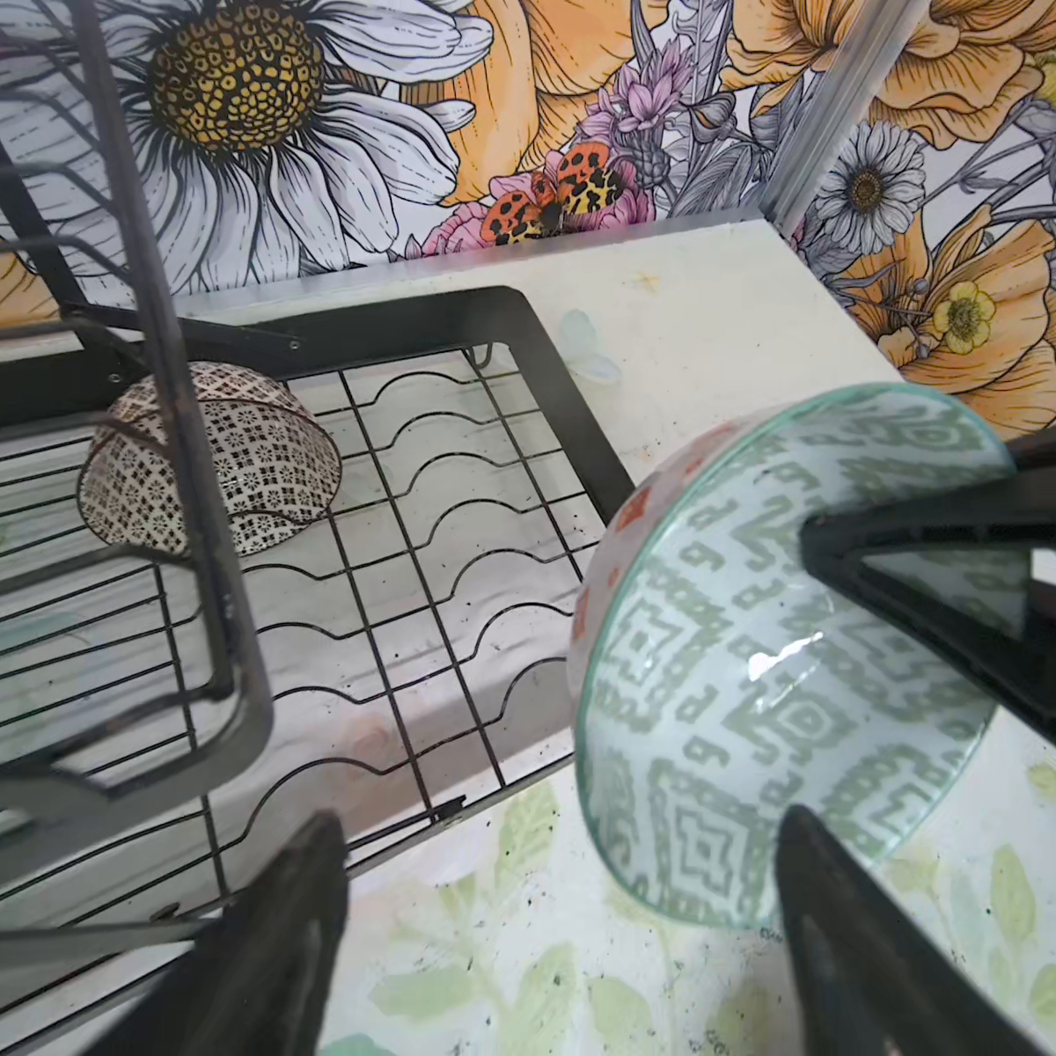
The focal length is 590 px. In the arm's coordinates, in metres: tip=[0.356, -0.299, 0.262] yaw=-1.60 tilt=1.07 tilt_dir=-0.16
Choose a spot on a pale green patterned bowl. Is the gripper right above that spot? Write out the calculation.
Pale green patterned bowl: pixel (758, 698)
Spot straight below the gripper: (448, 910)
Gap right in the picture ≈ 0.074 m
Gap up in the picture ≈ 0.044 m
Picture right, in the arm's axes = (cos(yaw), sin(yaw)) = (cos(-1.60), sin(-1.60)) = (-0.029, -1.000)
Picture up, in the arm's axes = (-sin(yaw), cos(yaw)) = (1.000, -0.029)
Move = gap right × picture right + gap up × picture up = 0.074 × (-0.029, -1.000) + 0.044 × (1.000, -0.029) = (0.042, -0.075) m
New position = tip + move = (0.356, -0.299) + (0.042, -0.075) = (0.398, -0.374) m
Distance to move = √(0.042² + (-0.075)²) = 0.086 m
Lined up (within 0.02 m)? 0.086 ≥ 0.02, so no
